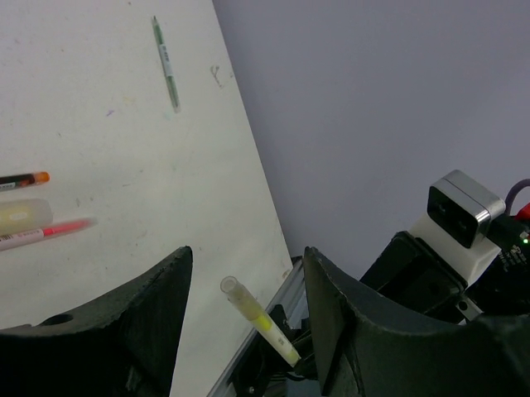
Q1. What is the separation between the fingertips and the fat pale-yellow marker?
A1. 0.076 m

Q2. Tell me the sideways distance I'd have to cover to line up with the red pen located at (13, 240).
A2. left by 0.182 m

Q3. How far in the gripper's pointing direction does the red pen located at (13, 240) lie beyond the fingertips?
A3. 0.057 m

